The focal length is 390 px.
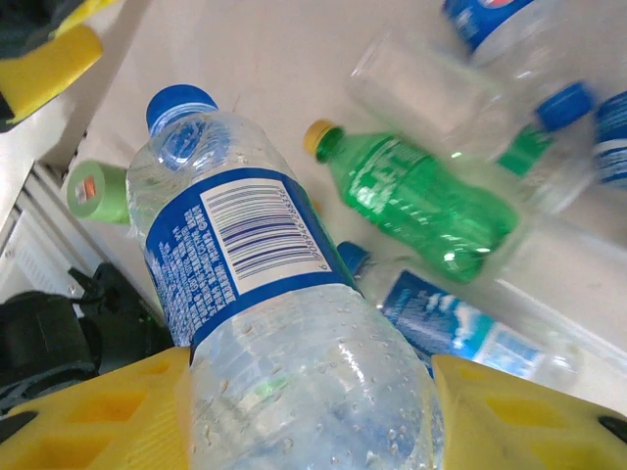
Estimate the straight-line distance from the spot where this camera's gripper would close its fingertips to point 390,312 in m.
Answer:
0.16

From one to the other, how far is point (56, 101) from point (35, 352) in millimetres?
375

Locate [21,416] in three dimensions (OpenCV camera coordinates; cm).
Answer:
(-4.8, 3.0, 6.3)

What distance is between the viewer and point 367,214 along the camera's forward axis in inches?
10.25

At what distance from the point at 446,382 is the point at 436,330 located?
157 mm

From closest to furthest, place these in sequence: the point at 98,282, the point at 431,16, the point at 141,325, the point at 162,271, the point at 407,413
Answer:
the point at 407,413 → the point at 162,271 → the point at 431,16 → the point at 141,325 → the point at 98,282

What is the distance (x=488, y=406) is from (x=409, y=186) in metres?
0.19

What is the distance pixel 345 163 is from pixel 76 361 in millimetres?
259

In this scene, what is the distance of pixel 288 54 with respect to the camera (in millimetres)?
359

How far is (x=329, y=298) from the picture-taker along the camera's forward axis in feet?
0.27

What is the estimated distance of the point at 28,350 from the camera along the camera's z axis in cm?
28.4

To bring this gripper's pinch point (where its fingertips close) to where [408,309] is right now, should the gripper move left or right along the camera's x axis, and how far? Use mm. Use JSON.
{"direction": "right", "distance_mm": 59}

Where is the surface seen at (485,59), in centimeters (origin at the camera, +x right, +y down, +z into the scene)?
(11.0, -11.1, 24.2)

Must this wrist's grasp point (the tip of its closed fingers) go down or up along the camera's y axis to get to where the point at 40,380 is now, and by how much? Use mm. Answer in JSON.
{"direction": "down", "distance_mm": 74}

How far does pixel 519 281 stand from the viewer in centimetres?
21.3

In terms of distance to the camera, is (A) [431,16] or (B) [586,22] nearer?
(B) [586,22]

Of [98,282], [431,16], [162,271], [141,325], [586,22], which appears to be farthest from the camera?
[98,282]

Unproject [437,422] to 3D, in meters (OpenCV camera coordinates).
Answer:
(0.026, 0.039, 0.079)

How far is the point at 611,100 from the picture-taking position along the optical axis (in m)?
0.20

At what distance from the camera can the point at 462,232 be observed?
0.23 m

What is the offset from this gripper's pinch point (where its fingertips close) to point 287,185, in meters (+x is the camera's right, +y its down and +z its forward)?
(-0.008, -0.047, 0.013)

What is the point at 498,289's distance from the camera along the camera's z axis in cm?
22.2

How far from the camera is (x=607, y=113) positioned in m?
0.21

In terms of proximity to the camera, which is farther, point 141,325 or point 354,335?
point 141,325

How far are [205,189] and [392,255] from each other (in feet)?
0.73

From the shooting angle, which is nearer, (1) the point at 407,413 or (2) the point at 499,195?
(1) the point at 407,413

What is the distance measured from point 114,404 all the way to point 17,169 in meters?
0.60
